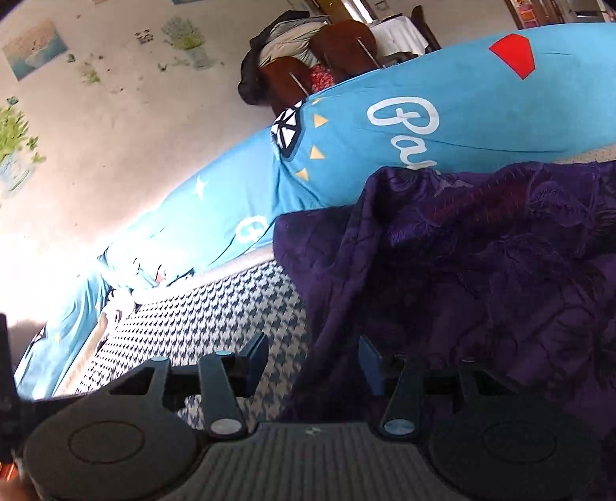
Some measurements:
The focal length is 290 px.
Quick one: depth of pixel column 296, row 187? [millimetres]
412
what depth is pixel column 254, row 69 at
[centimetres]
145.2
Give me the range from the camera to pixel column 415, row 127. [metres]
0.316
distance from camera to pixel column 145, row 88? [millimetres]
1165
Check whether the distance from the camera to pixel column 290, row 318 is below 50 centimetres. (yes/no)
yes
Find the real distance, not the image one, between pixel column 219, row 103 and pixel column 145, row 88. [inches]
18.2
